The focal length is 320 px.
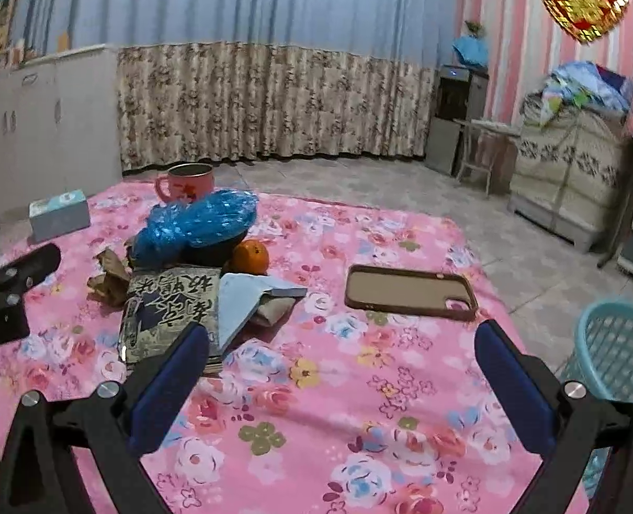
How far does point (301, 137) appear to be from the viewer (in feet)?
8.54

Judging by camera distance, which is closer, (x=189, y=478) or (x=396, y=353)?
(x=189, y=478)

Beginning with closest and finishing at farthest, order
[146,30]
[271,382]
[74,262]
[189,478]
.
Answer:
[189,478]
[271,382]
[74,262]
[146,30]

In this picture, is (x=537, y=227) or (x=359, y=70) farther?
(x=359, y=70)

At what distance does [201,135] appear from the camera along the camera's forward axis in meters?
2.22

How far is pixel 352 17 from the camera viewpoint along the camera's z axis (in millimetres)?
2130

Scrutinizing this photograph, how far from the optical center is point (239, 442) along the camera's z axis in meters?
0.19

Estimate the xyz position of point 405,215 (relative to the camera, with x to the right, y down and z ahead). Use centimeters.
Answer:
(15.7, -7.3, 54.9)

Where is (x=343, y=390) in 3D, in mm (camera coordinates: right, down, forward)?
(20, 104, 234)

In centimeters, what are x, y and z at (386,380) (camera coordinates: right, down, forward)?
(5.6, 10.3, 24.7)

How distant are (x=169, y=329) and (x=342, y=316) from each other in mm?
166

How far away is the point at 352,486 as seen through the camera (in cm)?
16.6

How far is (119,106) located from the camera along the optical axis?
5.866 feet

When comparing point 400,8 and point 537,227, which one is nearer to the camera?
point 537,227

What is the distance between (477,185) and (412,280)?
101.97 inches

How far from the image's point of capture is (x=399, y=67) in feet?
8.21

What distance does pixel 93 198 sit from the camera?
0.53 meters

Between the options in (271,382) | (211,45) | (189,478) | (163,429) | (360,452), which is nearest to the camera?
(163,429)

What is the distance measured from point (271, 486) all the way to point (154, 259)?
23.0 cm

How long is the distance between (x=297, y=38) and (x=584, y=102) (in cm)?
214.8

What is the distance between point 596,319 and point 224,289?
42.9 centimetres

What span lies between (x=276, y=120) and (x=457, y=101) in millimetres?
1646

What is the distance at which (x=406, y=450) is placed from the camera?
19.0 cm
